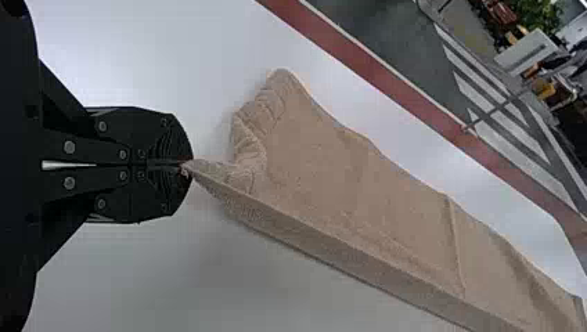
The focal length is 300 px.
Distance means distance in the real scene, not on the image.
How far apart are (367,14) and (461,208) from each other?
3805 millimetres

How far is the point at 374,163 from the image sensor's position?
469 mm

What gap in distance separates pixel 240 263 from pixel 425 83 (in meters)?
3.77

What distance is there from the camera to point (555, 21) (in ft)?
26.13

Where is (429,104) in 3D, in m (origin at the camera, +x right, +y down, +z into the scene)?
(1.467, -0.650, 3.217)

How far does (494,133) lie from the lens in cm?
403.3

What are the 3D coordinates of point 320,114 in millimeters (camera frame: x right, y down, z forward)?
(41, -78, 461)

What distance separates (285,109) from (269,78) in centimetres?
6.2

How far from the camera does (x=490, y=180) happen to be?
0.71m

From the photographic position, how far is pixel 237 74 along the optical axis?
0.42 metres

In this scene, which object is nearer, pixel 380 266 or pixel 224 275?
pixel 224 275

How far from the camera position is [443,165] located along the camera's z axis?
24.26 inches

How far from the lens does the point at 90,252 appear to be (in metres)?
0.24

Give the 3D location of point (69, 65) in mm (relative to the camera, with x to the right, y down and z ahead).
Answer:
(-224, -99, 297)

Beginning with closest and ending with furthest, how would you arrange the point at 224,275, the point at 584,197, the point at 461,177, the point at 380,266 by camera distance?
the point at 224,275 → the point at 380,266 → the point at 461,177 → the point at 584,197

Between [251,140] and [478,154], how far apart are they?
352.8 centimetres

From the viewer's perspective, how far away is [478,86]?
491.7cm

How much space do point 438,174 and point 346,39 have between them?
264.0 centimetres

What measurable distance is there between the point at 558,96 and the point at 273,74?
8.98 metres

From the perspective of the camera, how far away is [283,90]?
440mm

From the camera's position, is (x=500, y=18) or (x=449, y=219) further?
(x=500, y=18)

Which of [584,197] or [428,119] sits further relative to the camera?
[584,197]

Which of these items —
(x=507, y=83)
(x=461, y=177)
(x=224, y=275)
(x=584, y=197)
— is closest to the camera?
(x=224, y=275)
